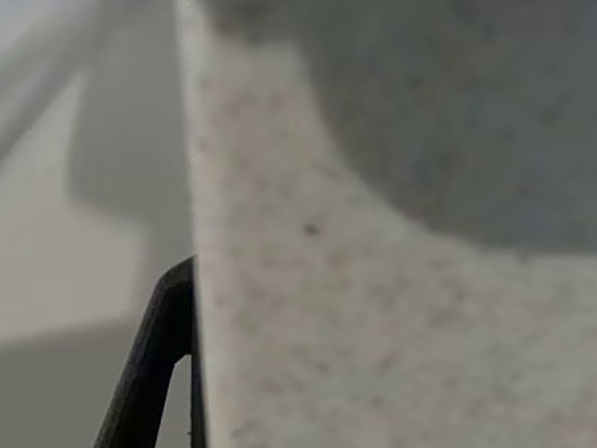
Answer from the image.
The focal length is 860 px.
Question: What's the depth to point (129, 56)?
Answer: Roughly 359 mm.

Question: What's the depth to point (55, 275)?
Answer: Roughly 253 mm.

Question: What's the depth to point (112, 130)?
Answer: Roughly 314 mm.

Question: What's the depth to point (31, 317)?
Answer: Roughly 240 mm.

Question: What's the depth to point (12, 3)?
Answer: Roughly 421 mm.

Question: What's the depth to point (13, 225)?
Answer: Roughly 276 mm.

